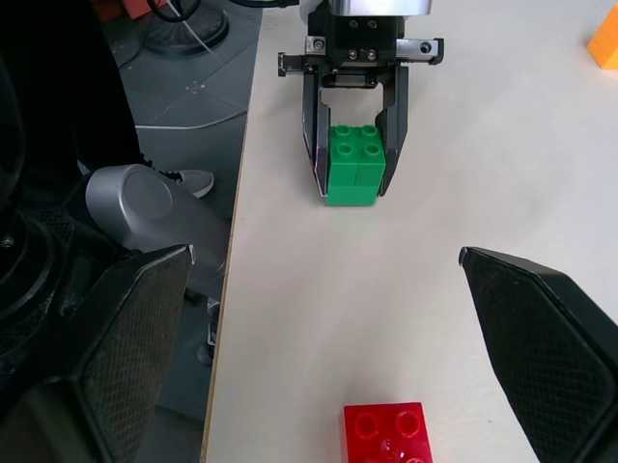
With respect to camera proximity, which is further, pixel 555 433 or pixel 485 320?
pixel 485 320

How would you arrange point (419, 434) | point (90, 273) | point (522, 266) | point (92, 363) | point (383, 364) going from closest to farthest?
point (92, 363), point (522, 266), point (419, 434), point (383, 364), point (90, 273)

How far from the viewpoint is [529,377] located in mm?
71

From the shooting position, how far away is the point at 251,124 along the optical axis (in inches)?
11.19

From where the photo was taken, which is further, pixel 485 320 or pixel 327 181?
pixel 327 181

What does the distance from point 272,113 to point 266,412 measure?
0.209 m

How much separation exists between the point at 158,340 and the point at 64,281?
0.248 meters

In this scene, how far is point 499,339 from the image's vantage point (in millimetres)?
82

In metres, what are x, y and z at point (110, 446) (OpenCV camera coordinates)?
(-0.030, 0.034, 0.059)

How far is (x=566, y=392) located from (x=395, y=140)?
17.1 centimetres

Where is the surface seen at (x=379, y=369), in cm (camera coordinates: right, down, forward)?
(3.8, 6.9, 18.8)

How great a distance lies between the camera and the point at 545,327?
2.66 inches

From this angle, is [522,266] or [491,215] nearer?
[522,266]

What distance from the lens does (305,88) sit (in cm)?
21.9

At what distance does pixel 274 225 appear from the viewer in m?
0.238

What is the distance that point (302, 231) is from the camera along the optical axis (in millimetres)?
235

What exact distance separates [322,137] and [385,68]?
0.053 metres

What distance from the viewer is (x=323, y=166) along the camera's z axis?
21.9 cm

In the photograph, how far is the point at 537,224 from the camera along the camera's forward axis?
22.8cm

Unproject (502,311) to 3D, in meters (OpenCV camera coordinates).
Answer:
(0.043, 0.017, 0.082)

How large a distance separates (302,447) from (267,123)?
0.214 meters

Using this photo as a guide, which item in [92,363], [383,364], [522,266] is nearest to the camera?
[92,363]

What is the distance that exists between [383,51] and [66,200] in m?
0.310
